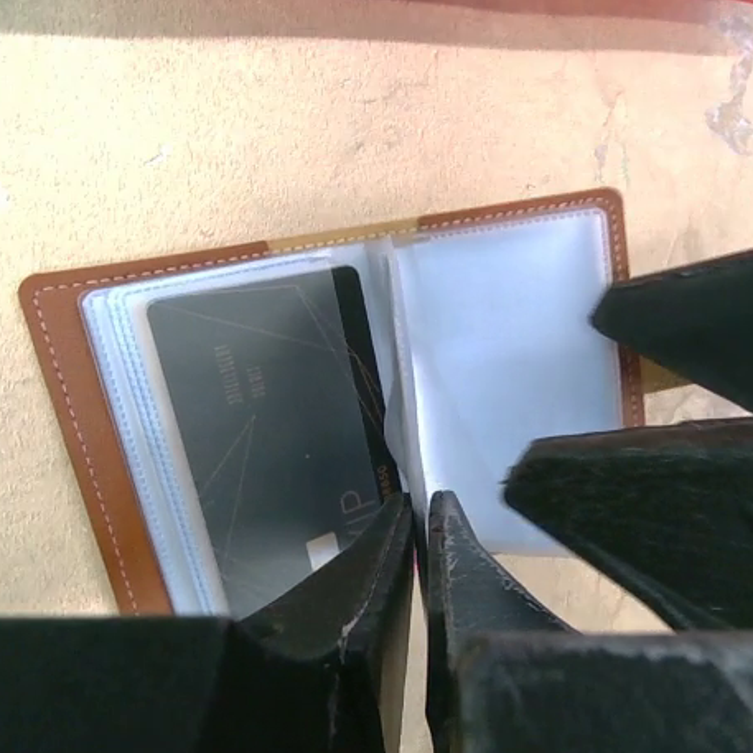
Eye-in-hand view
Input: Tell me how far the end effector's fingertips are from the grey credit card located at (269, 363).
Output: The fingertips are 0.062 meters from the grey credit card.
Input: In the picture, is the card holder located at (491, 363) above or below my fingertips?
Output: In the picture, the card holder located at (491, 363) is above the fingertips.
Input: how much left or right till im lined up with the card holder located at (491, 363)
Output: 0.018 meters right, roughly.
